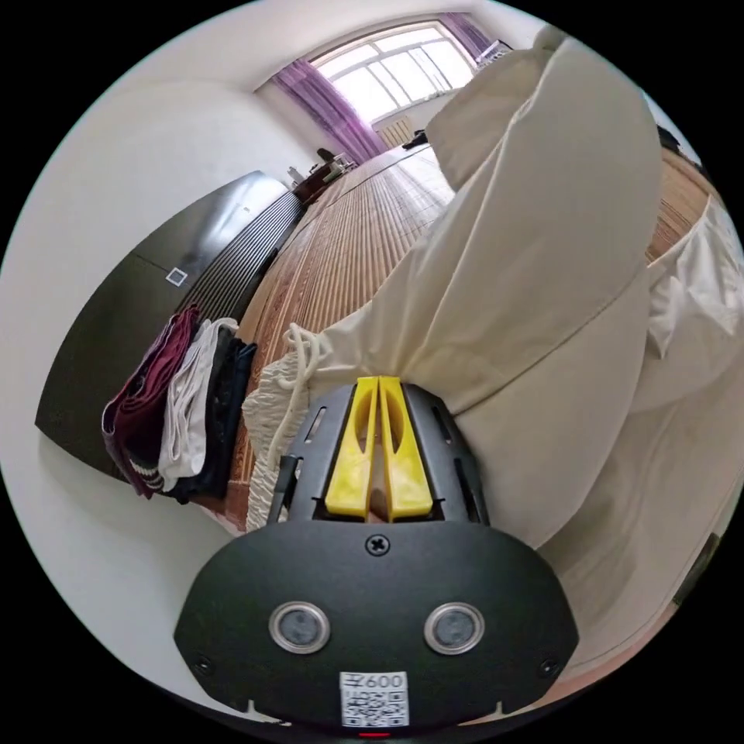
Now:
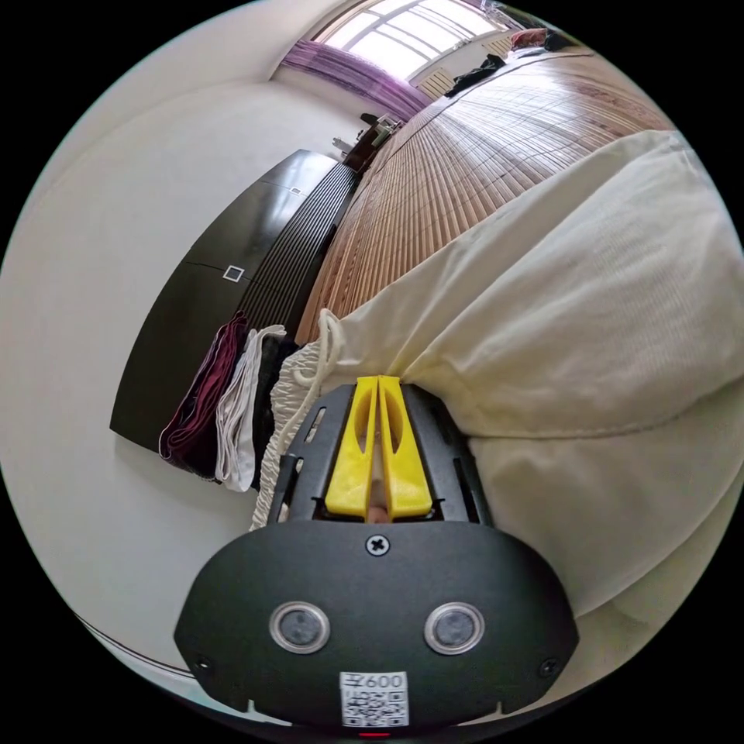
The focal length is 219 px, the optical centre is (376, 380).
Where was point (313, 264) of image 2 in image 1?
[251, 282]
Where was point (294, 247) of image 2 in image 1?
[236, 263]
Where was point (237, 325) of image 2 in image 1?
[191, 314]
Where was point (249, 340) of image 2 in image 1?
[202, 329]
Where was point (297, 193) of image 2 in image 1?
[247, 212]
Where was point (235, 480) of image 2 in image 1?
[186, 461]
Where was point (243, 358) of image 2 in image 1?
[196, 344]
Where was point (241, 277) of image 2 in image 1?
[183, 282]
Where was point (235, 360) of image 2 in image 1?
[187, 346]
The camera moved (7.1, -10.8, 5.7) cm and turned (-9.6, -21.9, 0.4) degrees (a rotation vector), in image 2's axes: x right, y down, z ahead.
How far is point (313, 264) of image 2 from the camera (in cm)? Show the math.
Same point in image 1: (251, 282)
Lens distortion: too large to triangulate
Depth ≈ 121.5 cm
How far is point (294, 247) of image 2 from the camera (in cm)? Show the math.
Same point in image 1: (236, 263)
Lens distortion: too large to triangulate
Depth ≈ 116.8 cm
